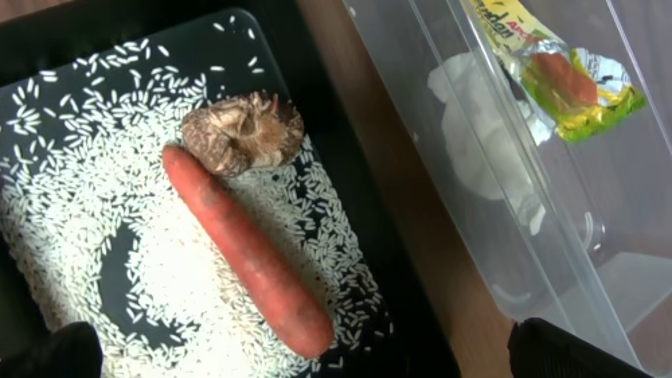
Input: I'd like to know the distance between pixel <256, 330> and pixel <104, 67>. Answer in m. Roughly is fine. Leave out the unit.
Output: 0.16
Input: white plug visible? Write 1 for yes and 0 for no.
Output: 0
Input: Please report the distance between the lens and the carrot @ <250, 250>. Answer in m. Roughly is fine. Leave out the unit. It may not be in the frame, in which case answer 'null'.
Output: 0.22
